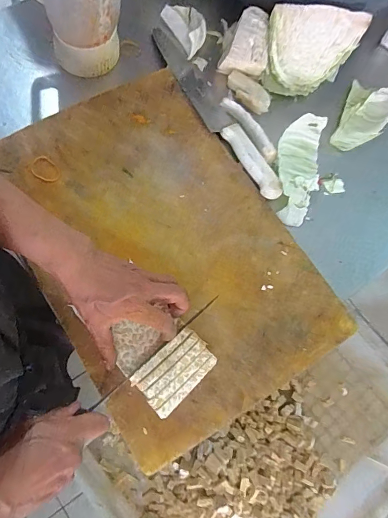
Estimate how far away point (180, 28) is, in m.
0.606
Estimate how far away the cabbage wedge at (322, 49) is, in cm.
60.6
